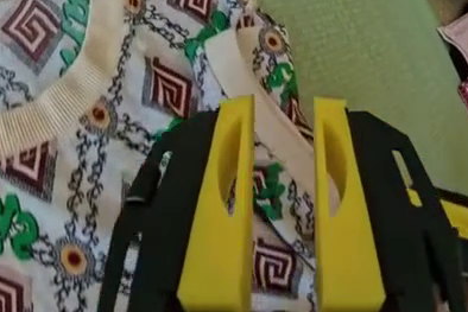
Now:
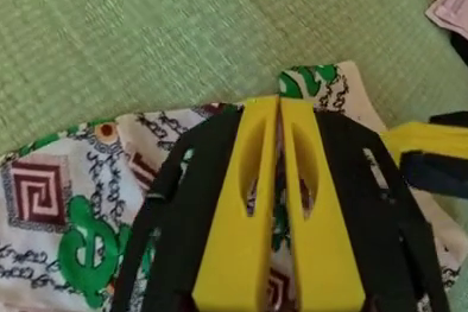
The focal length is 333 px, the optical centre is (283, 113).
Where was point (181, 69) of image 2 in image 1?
out of view
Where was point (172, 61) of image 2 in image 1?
out of view
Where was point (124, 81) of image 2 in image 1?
out of view
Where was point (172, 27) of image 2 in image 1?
out of view
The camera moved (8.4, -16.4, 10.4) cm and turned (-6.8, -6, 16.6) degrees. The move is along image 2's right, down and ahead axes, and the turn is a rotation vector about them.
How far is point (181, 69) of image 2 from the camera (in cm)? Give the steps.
In image 1: out of view, so can't triangulate
Depth by eye ≈ 23.2 cm
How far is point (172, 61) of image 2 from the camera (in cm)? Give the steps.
In image 1: out of view, so can't triangulate
Depth by eye ≈ 23.2 cm
